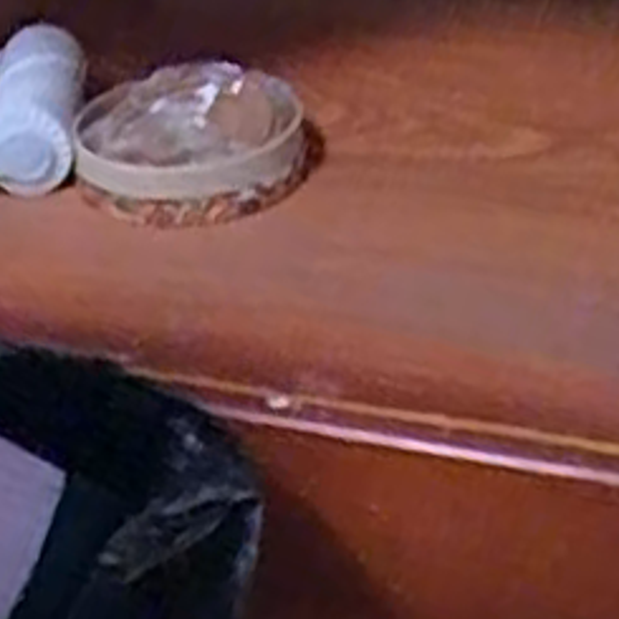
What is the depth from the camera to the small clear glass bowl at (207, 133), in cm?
69.6
